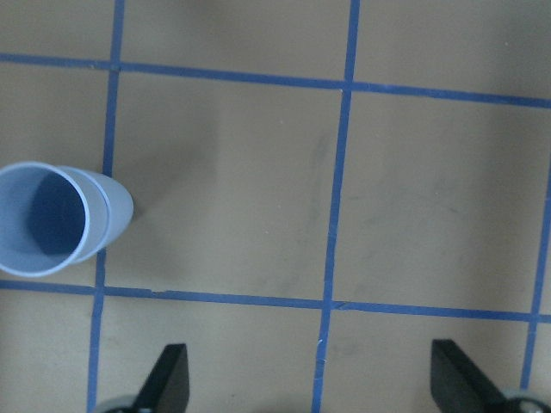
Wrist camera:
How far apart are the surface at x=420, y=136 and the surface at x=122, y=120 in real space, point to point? roughly 31.2 cm
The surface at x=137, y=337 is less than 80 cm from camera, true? yes
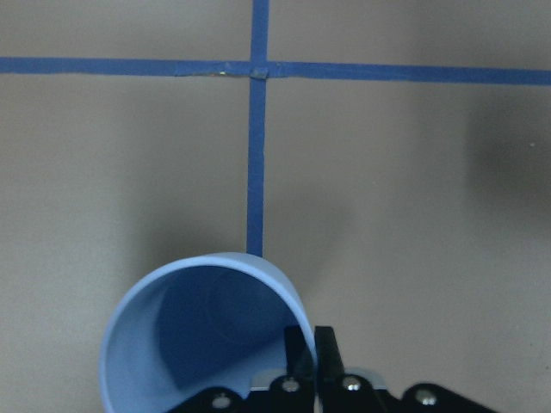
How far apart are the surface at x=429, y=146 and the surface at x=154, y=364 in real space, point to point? roughly 20.1 cm
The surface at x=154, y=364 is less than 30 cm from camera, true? yes
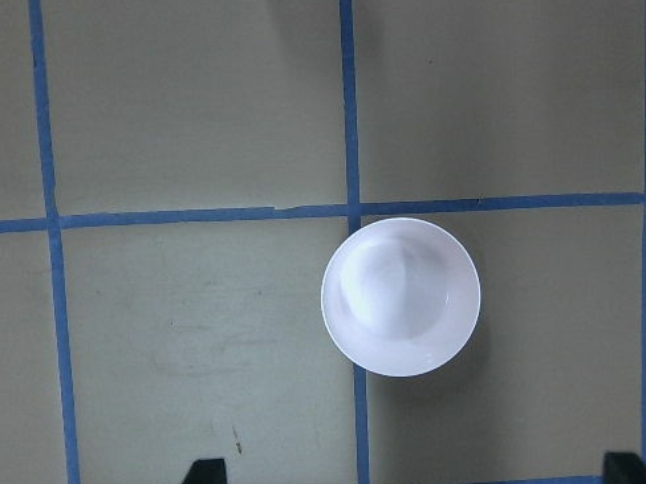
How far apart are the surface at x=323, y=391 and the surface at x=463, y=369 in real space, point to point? roughly 11.8 cm
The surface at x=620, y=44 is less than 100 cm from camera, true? yes
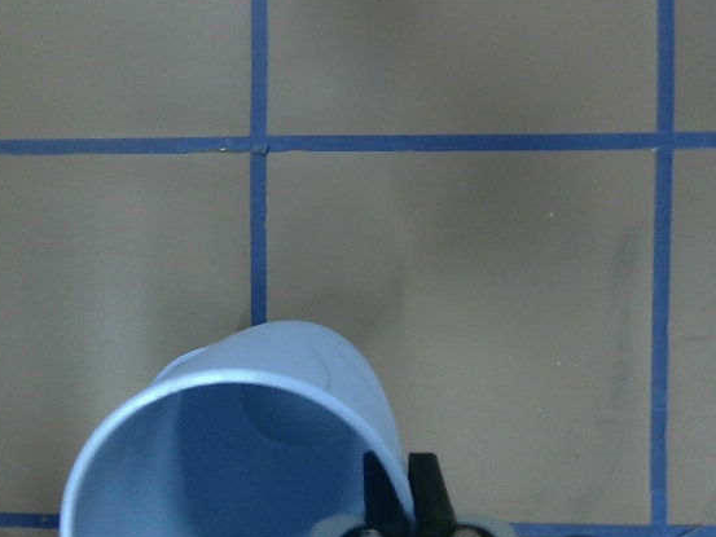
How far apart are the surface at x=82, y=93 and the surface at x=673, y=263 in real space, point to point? roughly 37.0 cm
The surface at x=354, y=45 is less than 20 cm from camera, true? no
